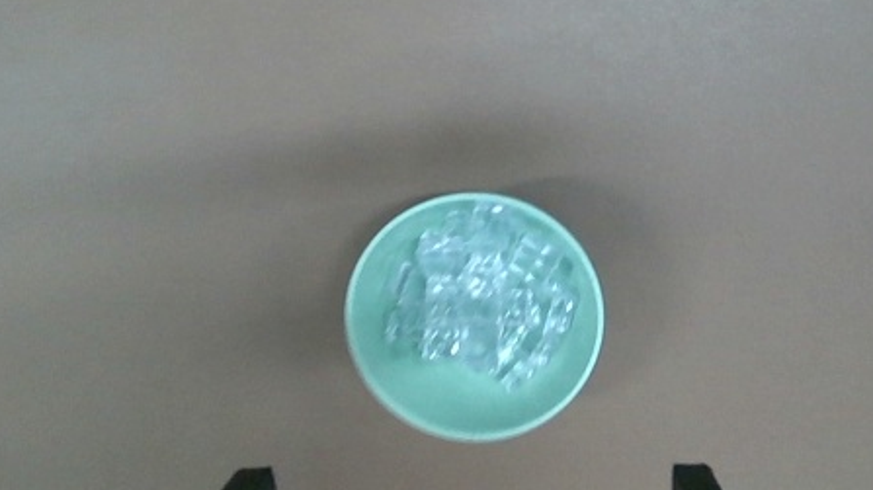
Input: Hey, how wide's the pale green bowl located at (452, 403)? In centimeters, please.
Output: 13.7 cm
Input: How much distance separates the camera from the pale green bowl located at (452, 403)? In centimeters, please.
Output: 42.6 cm
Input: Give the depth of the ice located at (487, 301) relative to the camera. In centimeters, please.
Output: 42.3 cm
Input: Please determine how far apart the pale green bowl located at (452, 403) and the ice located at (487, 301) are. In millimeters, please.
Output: 61 mm
